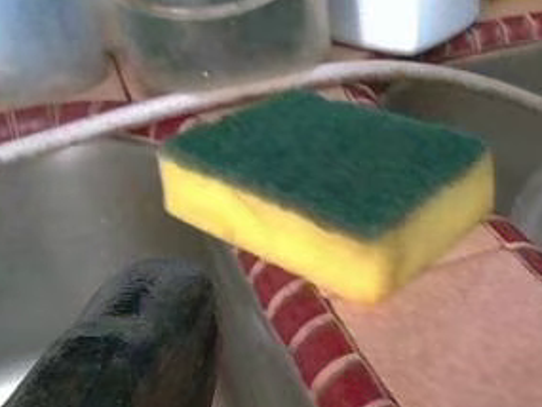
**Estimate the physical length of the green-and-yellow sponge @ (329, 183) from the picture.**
It's 0.109 meters long.

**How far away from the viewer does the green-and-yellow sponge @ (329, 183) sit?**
About 0.242 meters from the camera.

